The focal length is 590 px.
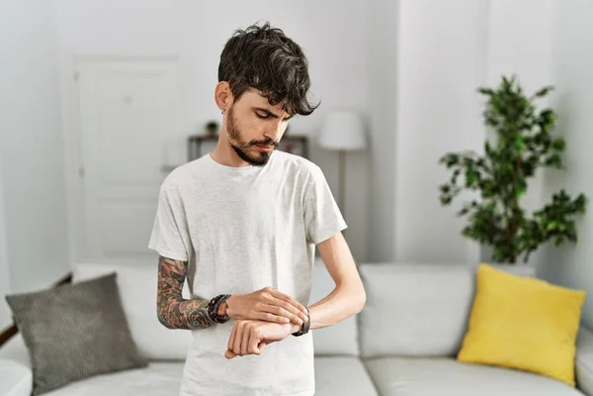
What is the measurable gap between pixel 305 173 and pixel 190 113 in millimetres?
4579

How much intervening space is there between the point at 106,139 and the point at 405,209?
3.11 m

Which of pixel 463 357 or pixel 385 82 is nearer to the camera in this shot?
pixel 463 357

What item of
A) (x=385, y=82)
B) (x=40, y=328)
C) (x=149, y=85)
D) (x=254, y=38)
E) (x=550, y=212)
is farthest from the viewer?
(x=149, y=85)

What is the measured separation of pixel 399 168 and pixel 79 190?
3285 mm

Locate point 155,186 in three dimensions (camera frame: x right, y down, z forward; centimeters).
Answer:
(-135, -11, 562)

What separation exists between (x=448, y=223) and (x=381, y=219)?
81 centimetres

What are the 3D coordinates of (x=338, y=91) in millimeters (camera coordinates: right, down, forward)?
(389, -983, 5441)

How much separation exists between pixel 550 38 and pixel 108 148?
3.95m

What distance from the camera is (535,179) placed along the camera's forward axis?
140 inches

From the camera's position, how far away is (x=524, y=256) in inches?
140

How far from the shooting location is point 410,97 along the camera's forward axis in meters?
3.78

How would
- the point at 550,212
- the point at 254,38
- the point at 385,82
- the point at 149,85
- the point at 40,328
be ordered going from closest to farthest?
the point at 254,38
the point at 40,328
the point at 550,212
the point at 385,82
the point at 149,85

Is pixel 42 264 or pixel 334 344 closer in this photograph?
pixel 334 344

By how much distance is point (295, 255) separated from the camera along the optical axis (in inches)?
44.4

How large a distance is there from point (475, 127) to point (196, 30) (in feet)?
9.49

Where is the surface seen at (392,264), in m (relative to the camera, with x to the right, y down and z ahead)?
(0.48, 0.33, 2.91)

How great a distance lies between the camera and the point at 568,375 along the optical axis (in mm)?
2434

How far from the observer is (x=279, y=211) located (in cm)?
111

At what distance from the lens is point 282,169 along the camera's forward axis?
1.12 metres

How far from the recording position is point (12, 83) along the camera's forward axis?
437cm

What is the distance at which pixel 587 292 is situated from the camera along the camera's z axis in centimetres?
291
